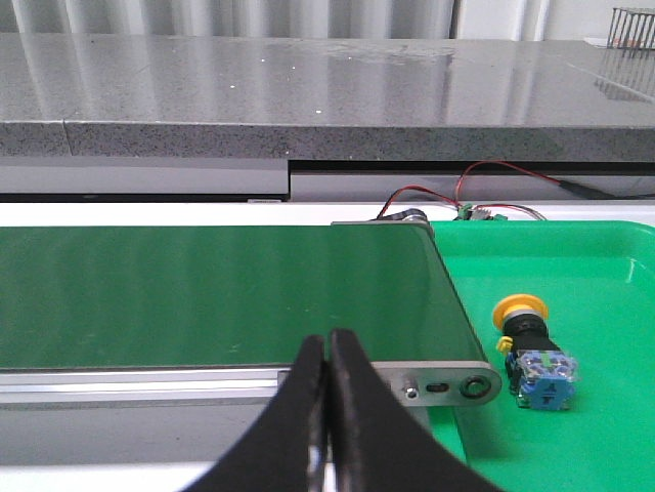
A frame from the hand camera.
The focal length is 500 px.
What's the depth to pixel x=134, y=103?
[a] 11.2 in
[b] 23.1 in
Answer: [b] 23.1 in
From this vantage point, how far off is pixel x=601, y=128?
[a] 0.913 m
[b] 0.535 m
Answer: [b] 0.535 m
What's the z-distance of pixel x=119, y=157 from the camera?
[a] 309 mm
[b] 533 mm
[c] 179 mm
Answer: [b] 533 mm
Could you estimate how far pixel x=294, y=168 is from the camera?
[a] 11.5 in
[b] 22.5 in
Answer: [b] 22.5 in
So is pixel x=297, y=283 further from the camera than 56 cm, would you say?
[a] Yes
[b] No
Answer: [b] No
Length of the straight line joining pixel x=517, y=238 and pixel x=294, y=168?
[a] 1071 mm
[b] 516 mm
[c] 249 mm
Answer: [c] 249 mm
